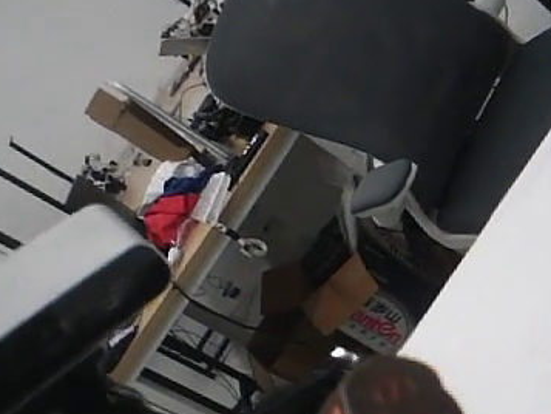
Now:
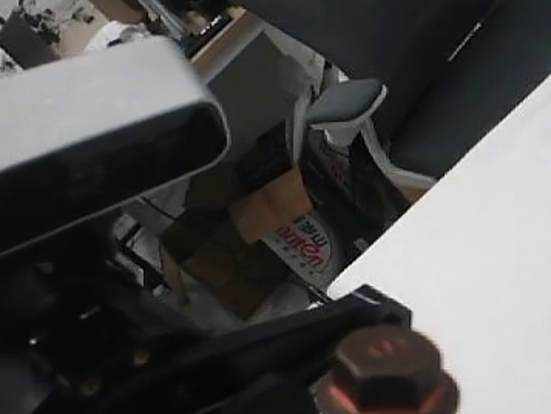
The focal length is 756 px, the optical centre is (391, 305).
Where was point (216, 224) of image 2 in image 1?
[294, 323]
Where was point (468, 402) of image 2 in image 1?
out of view
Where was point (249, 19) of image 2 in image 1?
[282, 131]
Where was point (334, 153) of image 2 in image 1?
[389, 232]
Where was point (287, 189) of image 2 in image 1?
[352, 276]
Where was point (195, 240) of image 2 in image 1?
[277, 342]
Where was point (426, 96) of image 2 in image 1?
[461, 159]
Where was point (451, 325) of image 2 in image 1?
[505, 382]
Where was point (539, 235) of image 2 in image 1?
out of view
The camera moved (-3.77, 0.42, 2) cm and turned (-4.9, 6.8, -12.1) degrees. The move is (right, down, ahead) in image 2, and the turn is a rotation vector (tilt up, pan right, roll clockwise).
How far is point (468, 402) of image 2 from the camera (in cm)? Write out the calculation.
In image 1: out of view, so can't triangulate
Depth ≈ 52.9 cm
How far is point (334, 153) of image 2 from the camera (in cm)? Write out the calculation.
In image 1: (389, 232)
Lens distortion: small
With the camera's turn undone = (389, 232) rotated by (4.9, -6.8, 12.1) degrees = (321, 157)
Parallax in x = 321 - 334 = -13 px
Pixels from centre = 321 - 391 = -70 px
Depth = (focal length · move right - pixels from centre · move ahead) / parallax = (756 · (-3.77) - (-70) · 2) / (-13) = (-2850.12 - (-140)) / (-13) = -2710.12 / (-13) = 208.5 cm
